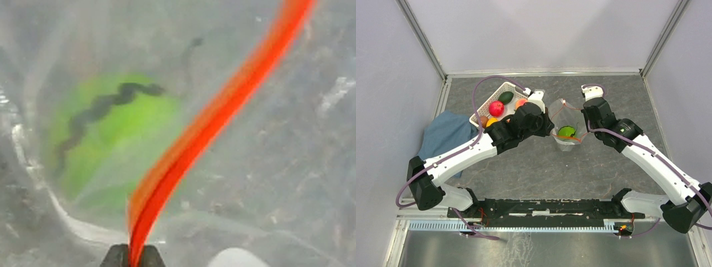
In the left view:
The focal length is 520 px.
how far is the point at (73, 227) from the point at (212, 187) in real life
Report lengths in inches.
about 4.9 in
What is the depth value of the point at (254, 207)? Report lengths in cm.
about 45.4 cm
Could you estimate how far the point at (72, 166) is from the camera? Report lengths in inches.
about 15.2 in
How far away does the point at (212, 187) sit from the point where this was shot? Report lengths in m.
about 0.439 m
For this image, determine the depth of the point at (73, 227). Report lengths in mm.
about 376 mm
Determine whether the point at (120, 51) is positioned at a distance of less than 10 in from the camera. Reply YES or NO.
NO
